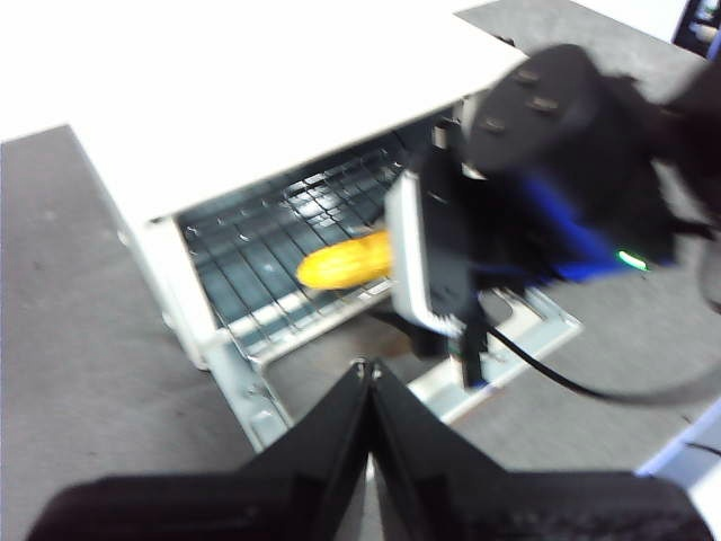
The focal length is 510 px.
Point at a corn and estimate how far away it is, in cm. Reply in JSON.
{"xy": [344, 260], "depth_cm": 42.2}
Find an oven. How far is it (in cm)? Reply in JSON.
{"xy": [282, 91], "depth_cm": 39.9}
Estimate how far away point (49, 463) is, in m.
0.413
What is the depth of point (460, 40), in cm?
45.6
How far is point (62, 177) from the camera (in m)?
0.653
